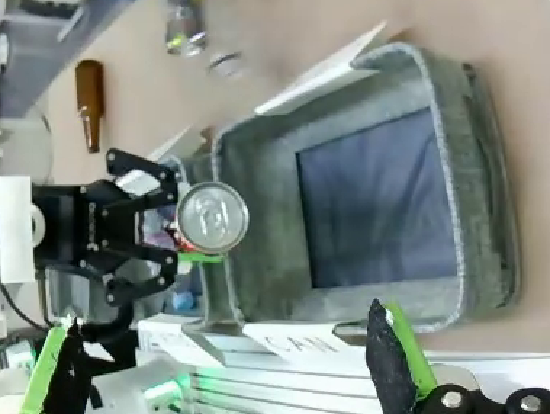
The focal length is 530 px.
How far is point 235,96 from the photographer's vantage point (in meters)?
0.711

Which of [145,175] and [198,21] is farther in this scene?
[198,21]

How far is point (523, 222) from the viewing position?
1.406 ft

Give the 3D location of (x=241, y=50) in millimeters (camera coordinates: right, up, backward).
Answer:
(-42, 212, -695)

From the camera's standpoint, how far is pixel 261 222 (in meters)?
0.613

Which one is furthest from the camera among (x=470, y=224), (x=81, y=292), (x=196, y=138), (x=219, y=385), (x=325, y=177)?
(x=81, y=292)

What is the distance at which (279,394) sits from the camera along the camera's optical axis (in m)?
0.822

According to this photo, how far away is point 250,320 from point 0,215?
0.304 metres

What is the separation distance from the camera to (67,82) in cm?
118.2

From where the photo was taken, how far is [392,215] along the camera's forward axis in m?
0.530

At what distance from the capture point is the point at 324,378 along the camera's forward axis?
2.412 feet

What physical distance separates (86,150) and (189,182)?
573 mm

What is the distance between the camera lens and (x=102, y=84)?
1.023 meters

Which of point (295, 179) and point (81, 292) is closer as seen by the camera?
point (295, 179)

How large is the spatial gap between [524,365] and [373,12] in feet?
1.312

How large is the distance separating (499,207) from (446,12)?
0.632 feet

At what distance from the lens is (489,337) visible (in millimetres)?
456

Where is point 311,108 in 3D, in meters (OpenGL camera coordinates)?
(0.039, 0.102, -0.541)

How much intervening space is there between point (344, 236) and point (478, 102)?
0.717ft

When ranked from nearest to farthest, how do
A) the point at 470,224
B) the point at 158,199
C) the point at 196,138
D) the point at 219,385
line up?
the point at 470,224, the point at 158,199, the point at 196,138, the point at 219,385

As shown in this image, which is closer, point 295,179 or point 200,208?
point 200,208

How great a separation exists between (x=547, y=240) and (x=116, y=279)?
1.239ft

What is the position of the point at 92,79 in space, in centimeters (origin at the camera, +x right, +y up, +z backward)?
(-36.6, 26.1, -100.6)
